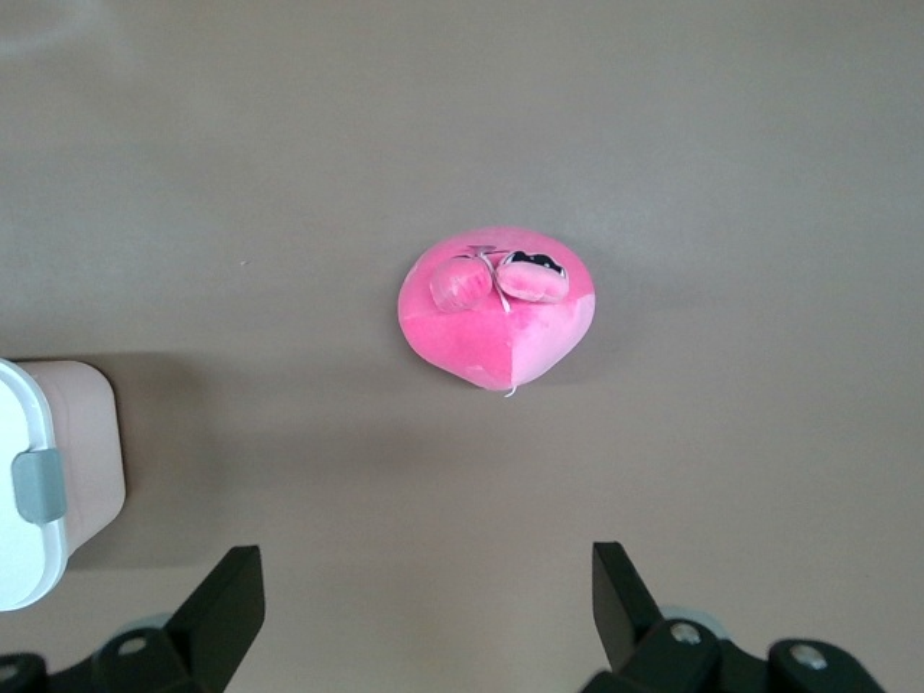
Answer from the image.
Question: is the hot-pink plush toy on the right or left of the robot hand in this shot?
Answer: right

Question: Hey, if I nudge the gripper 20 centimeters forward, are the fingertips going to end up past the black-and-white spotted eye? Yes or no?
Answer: no

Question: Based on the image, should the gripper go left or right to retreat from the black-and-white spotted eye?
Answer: left

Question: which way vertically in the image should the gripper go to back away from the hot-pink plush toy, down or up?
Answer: down

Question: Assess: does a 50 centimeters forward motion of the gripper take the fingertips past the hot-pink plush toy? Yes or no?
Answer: yes

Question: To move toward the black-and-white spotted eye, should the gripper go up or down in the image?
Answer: up

